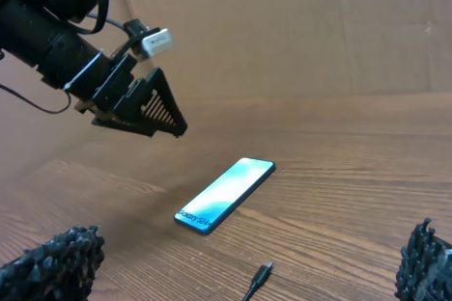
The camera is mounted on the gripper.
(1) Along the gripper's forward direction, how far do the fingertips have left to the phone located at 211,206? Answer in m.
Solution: Approx. 0.280 metres
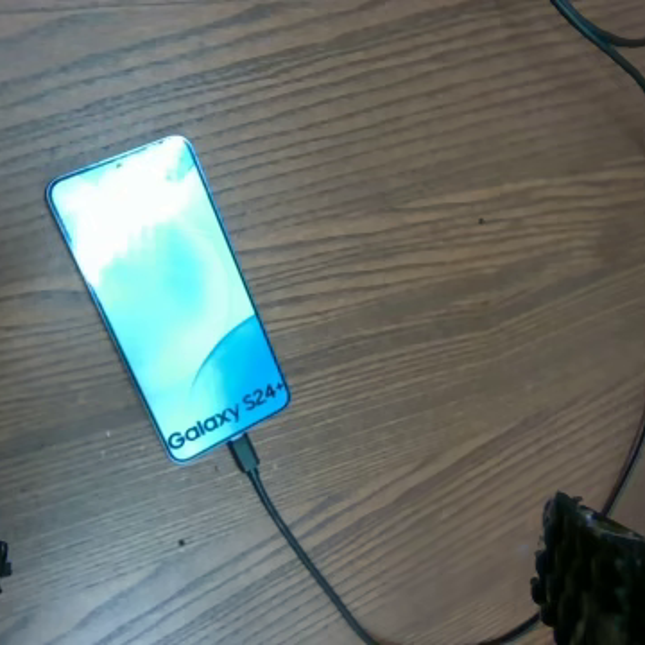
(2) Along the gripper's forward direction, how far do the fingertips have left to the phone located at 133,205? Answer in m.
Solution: Approx. 0.213 metres
